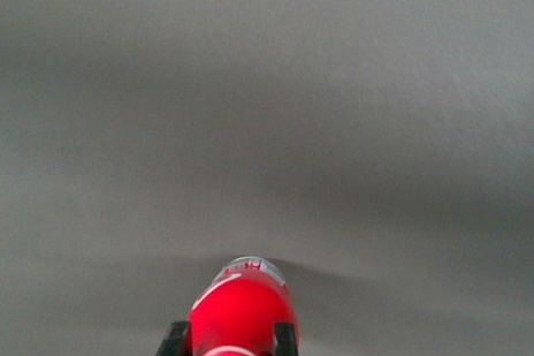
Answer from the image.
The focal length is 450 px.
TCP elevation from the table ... 17 centimetres.
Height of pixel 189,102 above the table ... 0 centimetres.
